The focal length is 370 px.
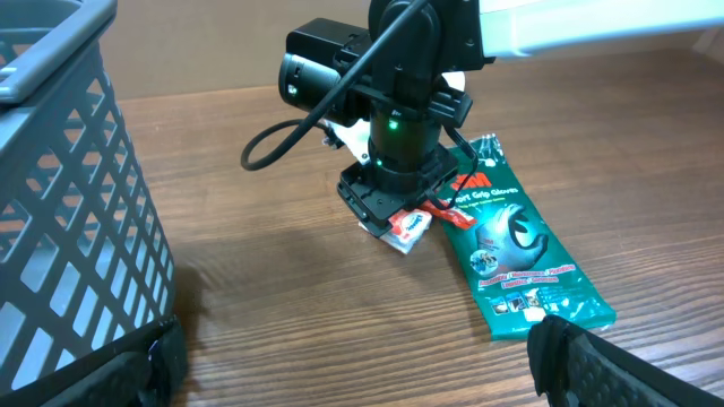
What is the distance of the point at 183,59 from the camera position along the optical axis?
0.649 m

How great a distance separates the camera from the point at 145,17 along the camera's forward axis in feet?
1.942

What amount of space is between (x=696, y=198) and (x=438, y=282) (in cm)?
41.3

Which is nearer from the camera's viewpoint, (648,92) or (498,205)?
(498,205)

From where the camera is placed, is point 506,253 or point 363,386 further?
point 506,253

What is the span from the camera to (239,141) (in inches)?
22.99

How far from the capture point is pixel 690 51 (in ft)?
2.850

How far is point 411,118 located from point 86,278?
219 millimetres

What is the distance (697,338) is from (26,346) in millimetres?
534

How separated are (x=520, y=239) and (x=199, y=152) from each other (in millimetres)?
474

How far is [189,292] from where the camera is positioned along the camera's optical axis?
15.40 inches

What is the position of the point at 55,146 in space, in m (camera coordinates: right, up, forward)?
(-0.155, 0.029, 0.182)

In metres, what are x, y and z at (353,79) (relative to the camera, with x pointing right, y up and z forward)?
(-0.006, 0.078, 0.228)

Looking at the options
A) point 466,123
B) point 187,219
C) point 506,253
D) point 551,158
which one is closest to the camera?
point 506,253

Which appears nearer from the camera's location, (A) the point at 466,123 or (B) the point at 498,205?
(B) the point at 498,205

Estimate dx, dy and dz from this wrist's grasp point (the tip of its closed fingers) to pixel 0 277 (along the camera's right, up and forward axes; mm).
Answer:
(-144, 5, 50)

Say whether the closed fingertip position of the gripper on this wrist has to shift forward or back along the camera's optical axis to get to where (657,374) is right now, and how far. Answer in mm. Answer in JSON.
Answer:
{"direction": "back", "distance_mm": 32}

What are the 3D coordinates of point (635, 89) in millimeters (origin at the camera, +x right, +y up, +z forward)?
(546, 231, 730)

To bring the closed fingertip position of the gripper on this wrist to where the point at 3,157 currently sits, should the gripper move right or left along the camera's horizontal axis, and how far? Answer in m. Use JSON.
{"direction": "left", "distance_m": 0.143}

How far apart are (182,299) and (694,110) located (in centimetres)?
90.9

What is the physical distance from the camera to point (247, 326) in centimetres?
36.6

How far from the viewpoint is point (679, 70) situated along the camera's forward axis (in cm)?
79.6

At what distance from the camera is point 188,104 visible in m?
0.656

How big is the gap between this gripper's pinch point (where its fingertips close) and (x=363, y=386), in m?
0.267

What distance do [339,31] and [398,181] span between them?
5.05 inches

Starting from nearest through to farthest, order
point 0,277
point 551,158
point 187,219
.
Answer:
point 0,277 < point 187,219 < point 551,158

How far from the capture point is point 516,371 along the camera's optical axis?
0.341 metres
